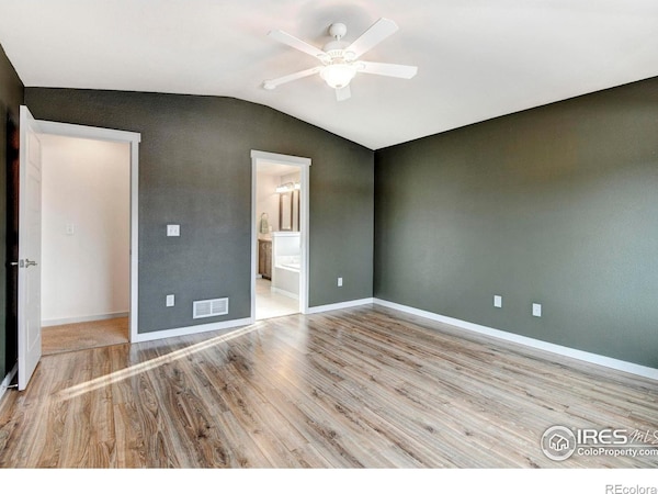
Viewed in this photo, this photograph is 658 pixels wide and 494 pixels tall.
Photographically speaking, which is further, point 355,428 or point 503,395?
point 503,395

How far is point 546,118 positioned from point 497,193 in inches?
33.7

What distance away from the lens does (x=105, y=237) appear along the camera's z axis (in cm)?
459

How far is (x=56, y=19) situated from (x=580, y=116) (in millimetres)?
4149

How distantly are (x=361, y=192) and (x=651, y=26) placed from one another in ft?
11.7

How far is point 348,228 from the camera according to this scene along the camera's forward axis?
5.31 m

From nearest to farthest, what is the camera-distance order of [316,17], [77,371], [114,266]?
[316,17] < [77,371] < [114,266]

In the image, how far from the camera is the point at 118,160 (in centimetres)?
460

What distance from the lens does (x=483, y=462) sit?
185 centimetres

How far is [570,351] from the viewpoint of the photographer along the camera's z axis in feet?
11.2

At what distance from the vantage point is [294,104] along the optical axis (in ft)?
14.0

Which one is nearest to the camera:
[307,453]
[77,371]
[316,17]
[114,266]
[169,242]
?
[307,453]

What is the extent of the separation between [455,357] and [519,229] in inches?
59.9

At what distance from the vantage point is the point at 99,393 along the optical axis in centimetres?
256

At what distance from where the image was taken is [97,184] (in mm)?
4492

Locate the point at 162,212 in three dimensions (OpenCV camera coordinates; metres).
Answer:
(-1.76, -0.37, 3.79)

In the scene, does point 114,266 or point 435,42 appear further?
point 114,266

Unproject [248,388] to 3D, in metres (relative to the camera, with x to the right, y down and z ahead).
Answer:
(-0.60, 1.06, 2.69)

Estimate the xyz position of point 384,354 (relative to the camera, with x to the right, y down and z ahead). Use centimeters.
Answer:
(53, 102, 345)

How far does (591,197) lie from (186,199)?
3965mm

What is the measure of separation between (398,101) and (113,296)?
13.9 ft

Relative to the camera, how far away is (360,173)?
542 centimetres
